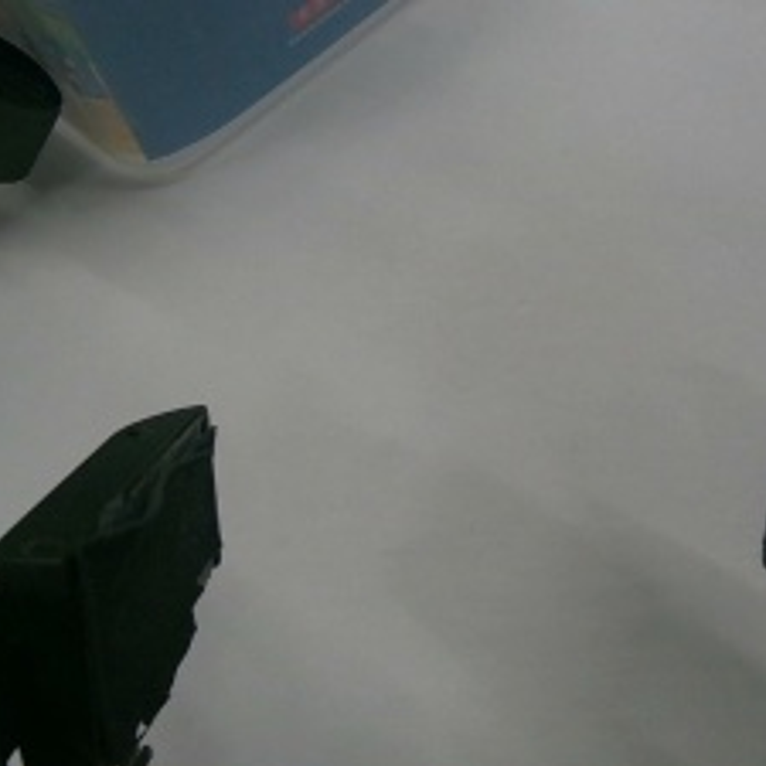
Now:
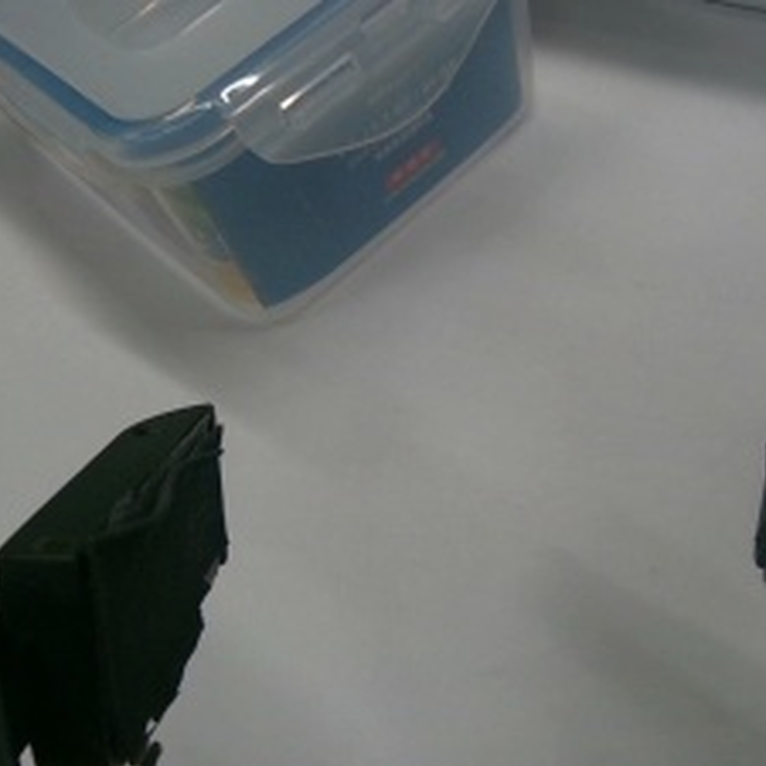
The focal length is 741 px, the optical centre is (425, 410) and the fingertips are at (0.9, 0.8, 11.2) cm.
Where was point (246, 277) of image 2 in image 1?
[127, 121]
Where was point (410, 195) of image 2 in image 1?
[318, 41]
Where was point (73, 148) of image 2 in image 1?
out of view
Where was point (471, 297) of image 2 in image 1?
[383, 162]
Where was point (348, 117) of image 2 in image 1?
out of view
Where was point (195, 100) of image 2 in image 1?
out of view
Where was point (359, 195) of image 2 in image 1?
[259, 30]
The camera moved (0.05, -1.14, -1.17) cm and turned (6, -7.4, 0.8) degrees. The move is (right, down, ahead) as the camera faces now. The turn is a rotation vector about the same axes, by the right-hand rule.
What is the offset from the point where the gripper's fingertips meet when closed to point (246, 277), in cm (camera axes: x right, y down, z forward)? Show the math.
Match in image 1: (127, 121)
Lens distortion: small
Corrected for the turn = (127, 121) rotated by (-6, 7.4, -0.8) degrees = (238, 220)
Disparity in y = 220 - 277 = -57 px
Pixels from centre = 220 - 410 = -190 px
Depth = (focal length · move down - pixels from centre · move ahead) / disparity = (741 · (-1.14) - (-190) · (-1.17)) / (-57) = (-844.74 - 222.3) / (-57) = -1067.04 / (-57) = 18.7 cm
Right of the camera = (x - centre x) · depth / focal length = (246 - 425) · 18.7 / 741 = -4.5 cm
Down from the camera = (y - centre y) · depth / focal length = (277 - 410) · 18.7 / 741 = -3.4 cm
Offset = (right, down, depth) - fingertips = (-4.5, -3.4, 18.7) - (0.9, 0.8, 11.2) = (-5.4, -4.2, 7.5) cm
Would the fingertips close on that exact spot? no
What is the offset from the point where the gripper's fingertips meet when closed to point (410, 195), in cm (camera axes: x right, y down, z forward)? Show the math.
Match in image 1: (318, 41)
Lens distortion: small
Corrected for the turn = (318, 41) rotated by (-6, 7.4, -0.8) degrees = (413, 137)
Disparity in y = 137 - 195 = -58 px
Pixels from centre = 137 - 410 = -273 px
Depth = (focal length · move down - pixels from centre · move ahead) / disparity = (741 · (-1.14) - (-273) · (-1.17)) / (-58) = (-844.74 - 319.41) / (-58) = -1164.15 / (-58) = 20.1 cm
Right of the camera = (x - centre x) · depth / focal length = (410 - 425) · 20.1 / 741 = -0.4 cm
Down from the camera = (y - centre y) · depth / focal length = (195 - 410) · 20.1 / 741 = -5.8 cm
Offset = (right, down, depth) - fingertips = (-0.4, -5.8, 20.1) - (0.9, 0.8, 11.2) = (-1.3, -6.6, 8.9) cm
Would the fingertips close on that exact spot? no
